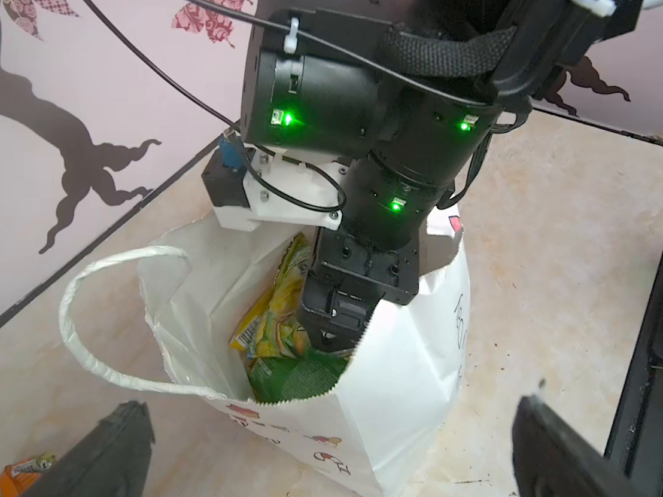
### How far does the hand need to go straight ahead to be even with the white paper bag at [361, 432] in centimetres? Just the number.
9.4

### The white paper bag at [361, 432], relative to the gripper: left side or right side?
right

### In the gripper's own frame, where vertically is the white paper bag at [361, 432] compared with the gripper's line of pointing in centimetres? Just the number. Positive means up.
-14.0

